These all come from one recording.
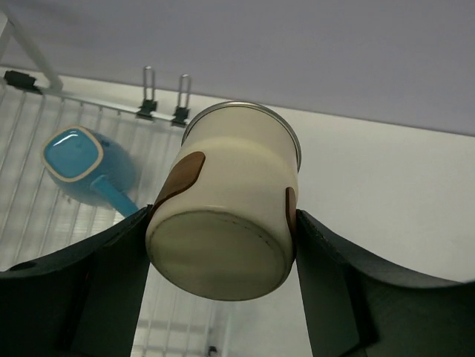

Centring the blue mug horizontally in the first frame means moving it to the right.
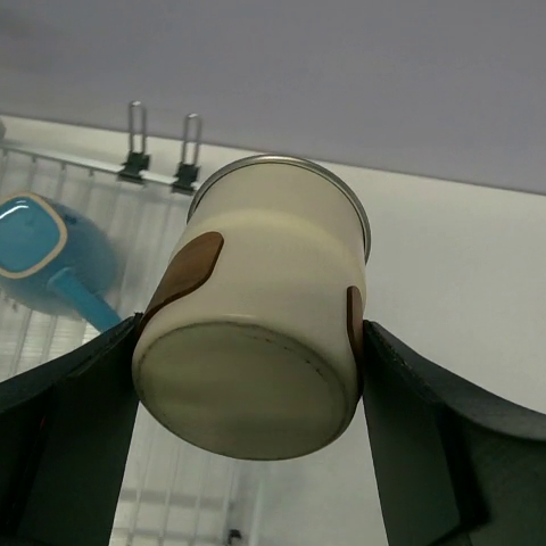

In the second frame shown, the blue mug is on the left.
